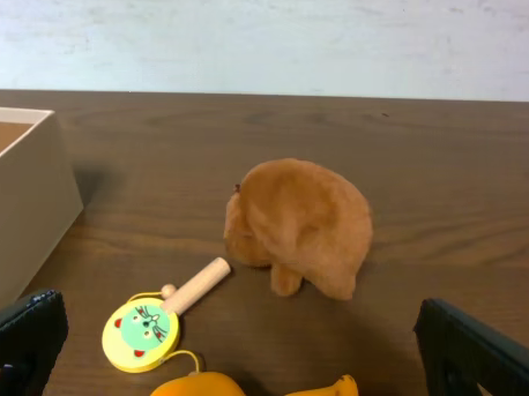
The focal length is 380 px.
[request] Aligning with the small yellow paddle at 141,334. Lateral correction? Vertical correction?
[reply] Left 0.063 metres; down 0.115 metres
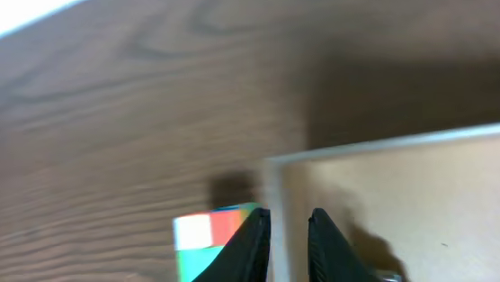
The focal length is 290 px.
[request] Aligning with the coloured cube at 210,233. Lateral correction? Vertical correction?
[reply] Left 0.055 metres; down 0.100 metres
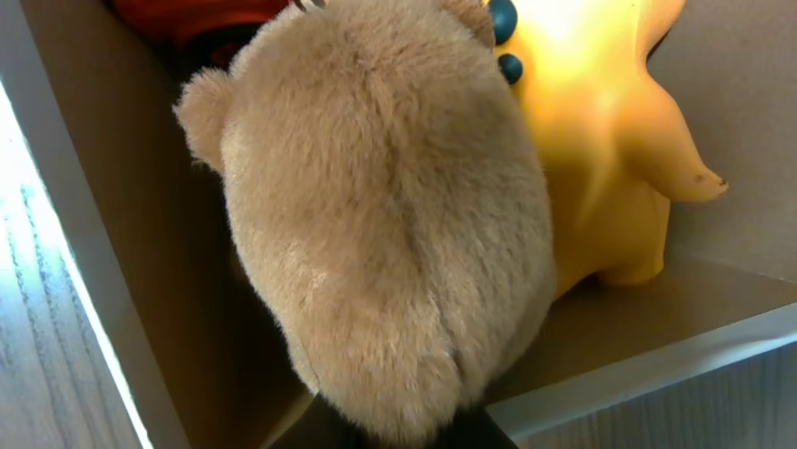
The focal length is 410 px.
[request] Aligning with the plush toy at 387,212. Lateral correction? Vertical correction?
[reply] Left 0.001 metres; up 0.044 metres
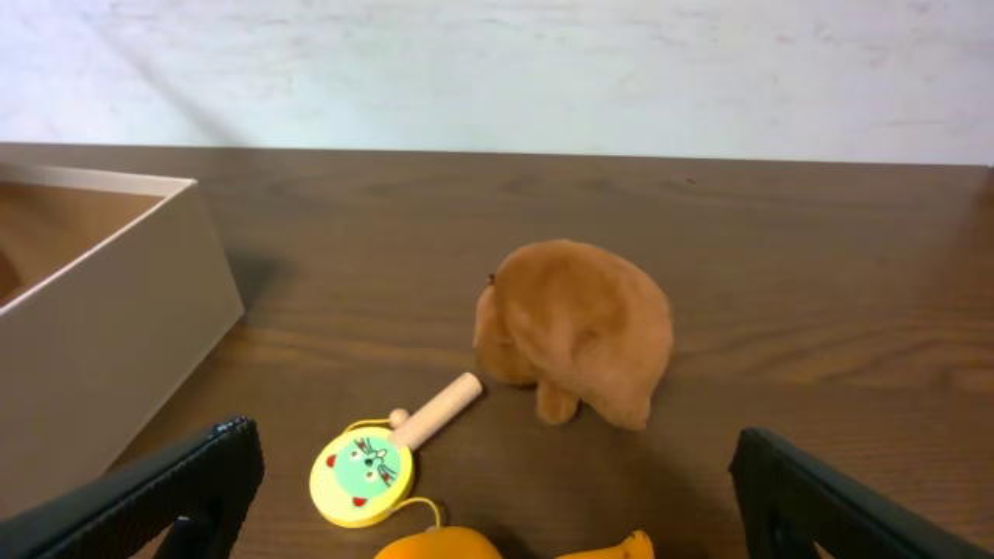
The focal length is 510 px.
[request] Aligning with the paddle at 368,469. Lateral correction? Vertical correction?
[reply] Left 0.060 metres; down 0.114 metres
